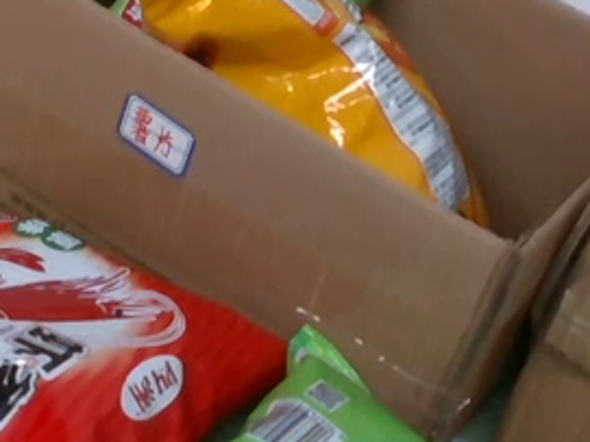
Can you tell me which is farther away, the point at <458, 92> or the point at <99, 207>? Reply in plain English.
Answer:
The point at <458, 92> is the more distant one.
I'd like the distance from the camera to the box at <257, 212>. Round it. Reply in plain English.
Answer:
22 inches.
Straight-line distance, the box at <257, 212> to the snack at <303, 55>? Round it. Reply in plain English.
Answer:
The distance is about 3 inches.
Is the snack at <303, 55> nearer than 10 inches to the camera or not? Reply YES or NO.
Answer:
NO
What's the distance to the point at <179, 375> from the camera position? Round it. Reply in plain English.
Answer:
20 inches, roughly.
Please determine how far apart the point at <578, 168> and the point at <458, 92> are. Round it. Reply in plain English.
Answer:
Approximately 3 inches.
